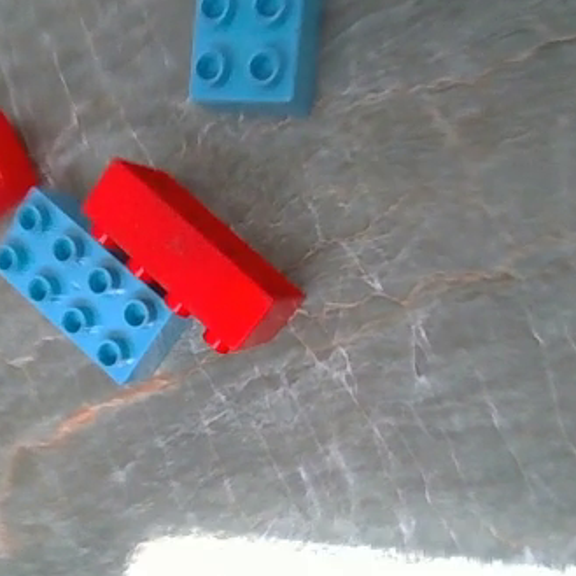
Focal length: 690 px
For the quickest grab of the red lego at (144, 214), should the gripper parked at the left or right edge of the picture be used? Left.
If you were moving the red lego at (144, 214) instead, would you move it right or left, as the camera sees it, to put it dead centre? Right.
